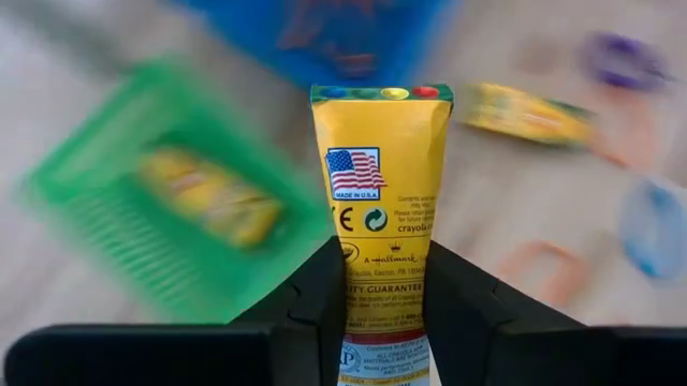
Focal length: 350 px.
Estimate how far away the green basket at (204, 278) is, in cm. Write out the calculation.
True span ≈ 13.8 cm
Edges: (116, 273), (243, 134)
Span in the image = √((243 - 116)² + (273 - 134)²) = 188 px
Depth = focal length · true span / span in the image = 350 · 13.8 / 188 = 25.7 cm
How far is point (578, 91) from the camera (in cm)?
29.3
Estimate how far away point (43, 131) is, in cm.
25.3
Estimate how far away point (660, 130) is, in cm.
29.9
